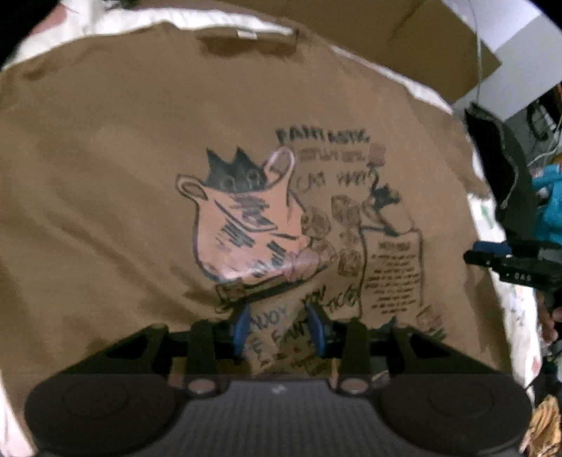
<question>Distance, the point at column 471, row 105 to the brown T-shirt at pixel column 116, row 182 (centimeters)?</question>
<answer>About 68.1 centimeters.</answer>
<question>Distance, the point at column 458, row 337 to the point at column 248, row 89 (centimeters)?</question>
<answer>About 32.0 centimeters.</answer>
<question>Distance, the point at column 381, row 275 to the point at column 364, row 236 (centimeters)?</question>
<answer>About 3.4 centimeters.</answer>
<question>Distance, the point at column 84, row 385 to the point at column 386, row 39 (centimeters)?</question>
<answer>About 61.0 centimeters.</answer>
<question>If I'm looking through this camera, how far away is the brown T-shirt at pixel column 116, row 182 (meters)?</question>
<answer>0.137 meters, roughly.</answer>
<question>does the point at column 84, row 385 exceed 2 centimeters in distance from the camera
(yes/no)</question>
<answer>Yes</answer>
